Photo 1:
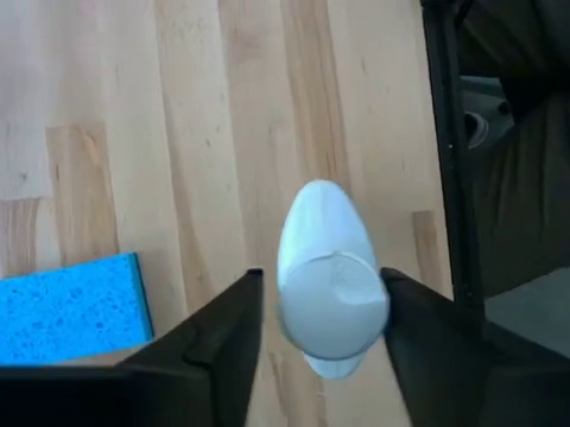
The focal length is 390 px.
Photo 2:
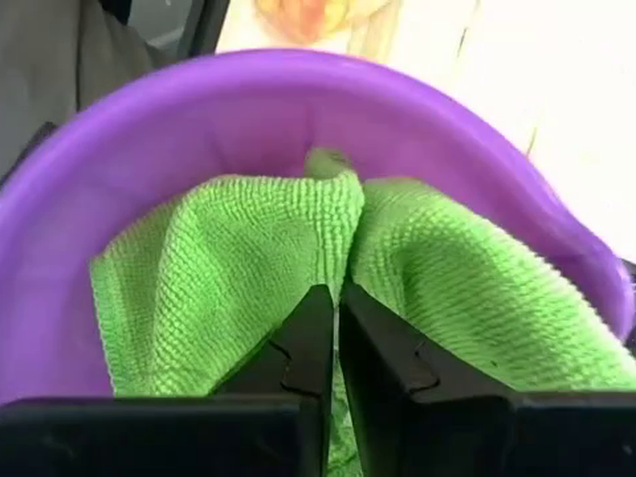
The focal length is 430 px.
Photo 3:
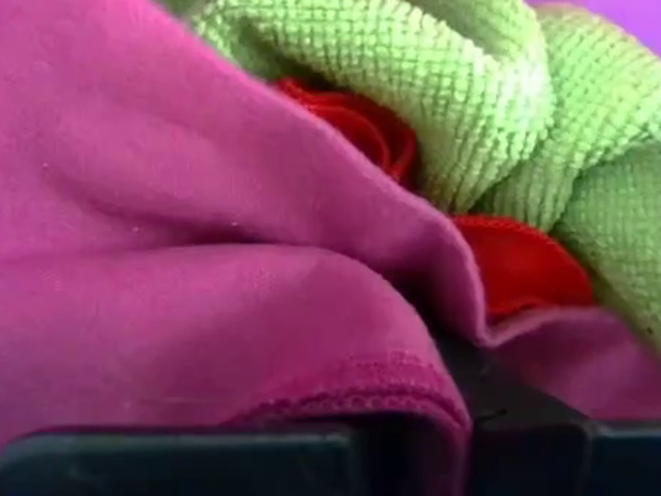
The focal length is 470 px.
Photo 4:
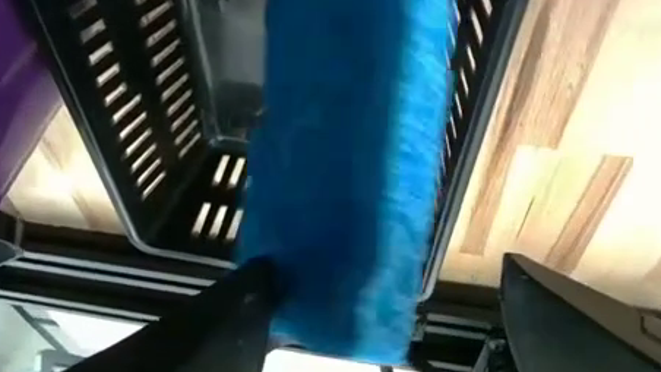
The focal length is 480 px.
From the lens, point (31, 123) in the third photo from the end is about forty-four centimetres away.
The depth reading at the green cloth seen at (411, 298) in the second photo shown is eleven centimetres.
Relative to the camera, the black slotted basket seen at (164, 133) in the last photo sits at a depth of eighteen centimetres.
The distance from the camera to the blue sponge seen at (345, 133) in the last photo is ten centimetres.
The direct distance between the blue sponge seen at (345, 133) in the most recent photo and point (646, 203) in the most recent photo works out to fifteen centimetres.
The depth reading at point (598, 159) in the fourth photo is seventeen centimetres.
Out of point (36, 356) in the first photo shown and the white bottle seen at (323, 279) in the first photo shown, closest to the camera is the white bottle seen at (323, 279) in the first photo shown.
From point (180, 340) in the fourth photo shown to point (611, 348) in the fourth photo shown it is six centimetres.
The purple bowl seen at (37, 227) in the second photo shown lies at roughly eleven centimetres from the camera.
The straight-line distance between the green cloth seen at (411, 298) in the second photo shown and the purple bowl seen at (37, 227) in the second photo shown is ten centimetres.
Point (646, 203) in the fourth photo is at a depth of eighteen centimetres.
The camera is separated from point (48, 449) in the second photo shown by four centimetres.
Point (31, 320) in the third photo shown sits ten centimetres from the camera.
